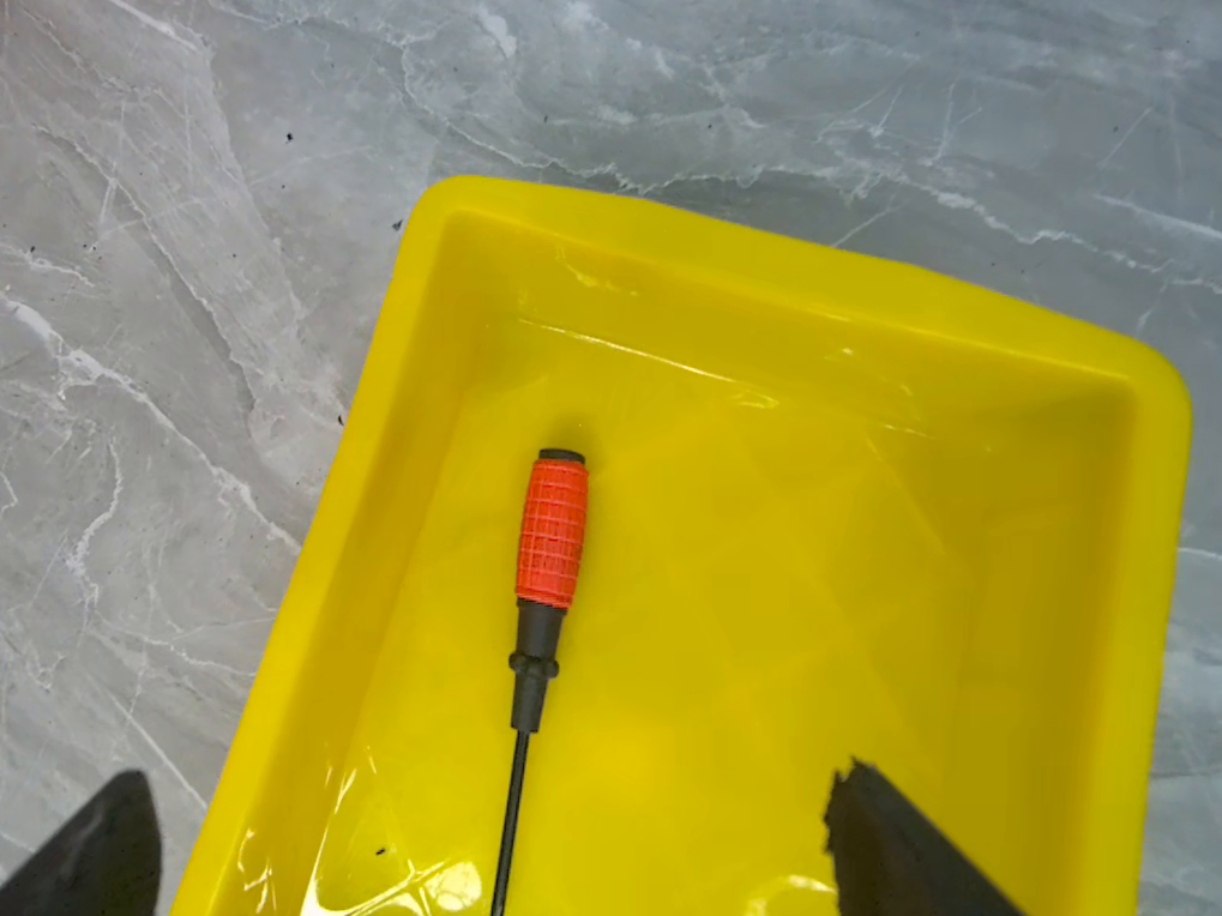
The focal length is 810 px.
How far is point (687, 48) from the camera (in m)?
0.298
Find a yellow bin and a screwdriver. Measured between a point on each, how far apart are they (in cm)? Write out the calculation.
Yellow bin: at (884, 455), depth ≈ 24.4 cm
Screwdriver: at (557, 480), depth ≈ 23.9 cm
Offset across the image ≈ 10.0 cm
Depth offset = 24.4 − 23.9 = 0.5 cm
Total distance = √(offset across the image² + depth offset²) = √(10.0² + 0.5²) = 10.0 cm
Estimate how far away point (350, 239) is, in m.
0.295
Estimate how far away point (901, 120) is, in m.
0.278
